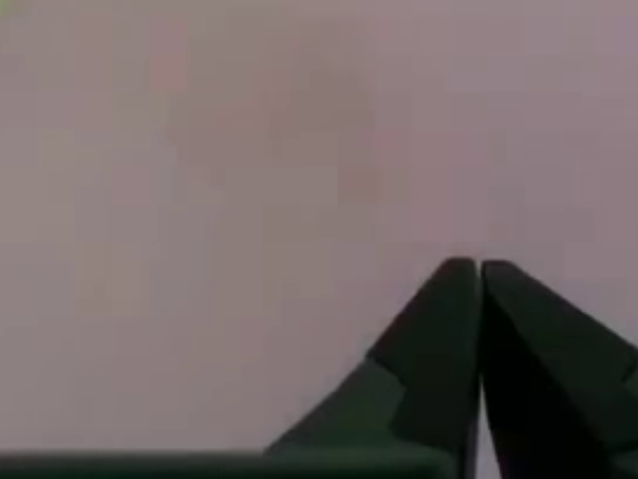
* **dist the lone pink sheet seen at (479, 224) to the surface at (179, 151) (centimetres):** 4.8
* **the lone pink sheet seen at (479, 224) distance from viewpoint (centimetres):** 11.7
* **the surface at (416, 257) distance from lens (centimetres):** 11.8
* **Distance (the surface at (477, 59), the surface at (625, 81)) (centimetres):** 2.4
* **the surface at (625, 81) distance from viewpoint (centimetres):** 11.4
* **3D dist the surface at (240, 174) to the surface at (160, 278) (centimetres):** 2.0
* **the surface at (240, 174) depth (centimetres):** 12.0
